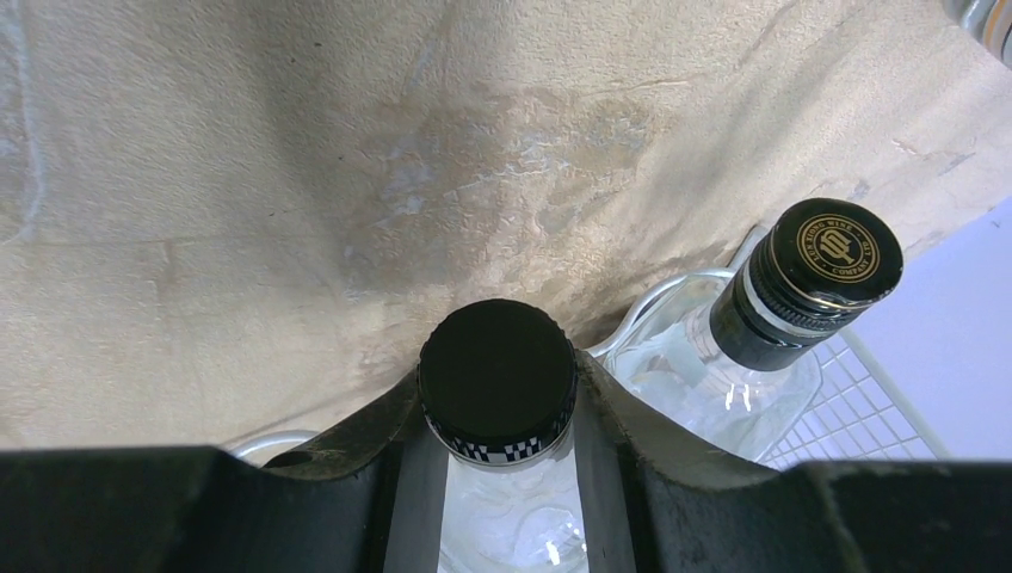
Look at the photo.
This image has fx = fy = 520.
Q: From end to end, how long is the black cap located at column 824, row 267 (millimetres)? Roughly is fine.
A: 54 mm
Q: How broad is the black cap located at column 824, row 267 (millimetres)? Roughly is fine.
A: 29 mm
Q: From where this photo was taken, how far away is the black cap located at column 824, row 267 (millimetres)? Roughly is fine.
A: 117 mm
